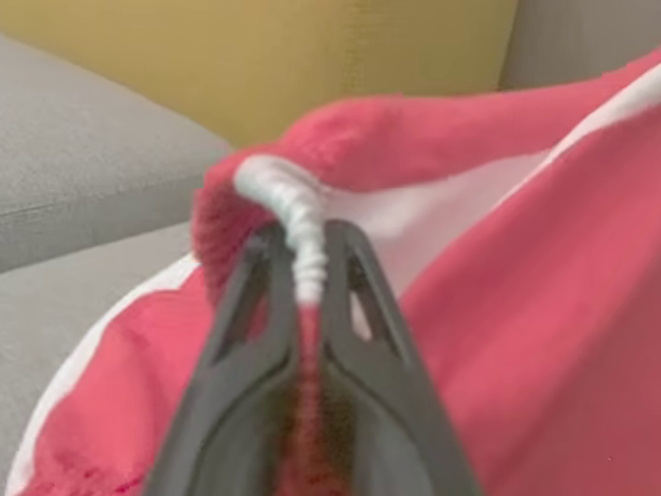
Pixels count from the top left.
[request] Calculate the distance from the surface at (x=134, y=190) to the surface at (x=14, y=76). Measure in millimetres. Use a full sentence.
[reply] As the crow flies, the surface at (x=134, y=190) to the surface at (x=14, y=76) is 238 mm.
[request] Calculate the distance from the surface at (x=252, y=45) to the surface at (x=195, y=129). Measure in millimetres. Use a full sentence.
[reply] As the crow flies, the surface at (x=252, y=45) to the surface at (x=195, y=129) is 104 mm.
[request] Calculate the distance from the surface at (x=41, y=328) to the surface at (x=249, y=123). Measure in millimetres. Use a full sentence.
[reply] As the crow flies, the surface at (x=41, y=328) to the surface at (x=249, y=123) is 472 mm.
[request] How far away from the viewer does the surface at (x=41, y=328) sit, in millimetres? Use a full sentence.
[reply] The z-distance from the camera to the surface at (x=41, y=328) is 314 mm.
[request] Between the surface at (x=249, y=123) and the surface at (x=134, y=190), which is at greater depth? Use a full sentence.
[reply] Depth comparison of the surface at (x=249, y=123) and the surface at (x=134, y=190): the farther is the surface at (x=249, y=123).
